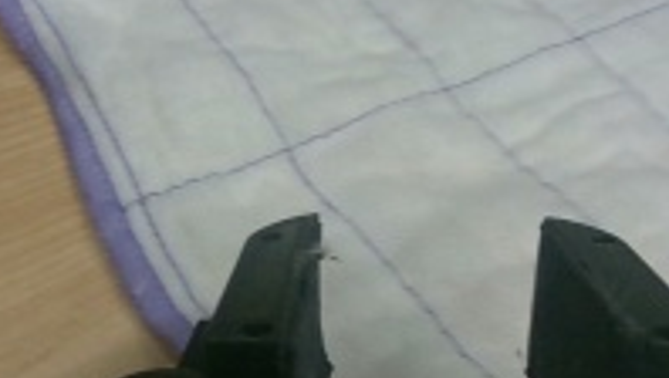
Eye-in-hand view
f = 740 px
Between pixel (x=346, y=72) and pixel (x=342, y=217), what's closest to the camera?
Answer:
pixel (x=342, y=217)
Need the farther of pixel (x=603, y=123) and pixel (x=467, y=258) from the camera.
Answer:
pixel (x=603, y=123)
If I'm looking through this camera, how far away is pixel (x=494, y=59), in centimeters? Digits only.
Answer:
20.2
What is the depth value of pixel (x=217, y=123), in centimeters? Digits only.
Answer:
17.5
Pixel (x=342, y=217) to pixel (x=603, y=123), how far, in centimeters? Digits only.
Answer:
7.8
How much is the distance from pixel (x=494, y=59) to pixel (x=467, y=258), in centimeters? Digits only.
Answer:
6.8
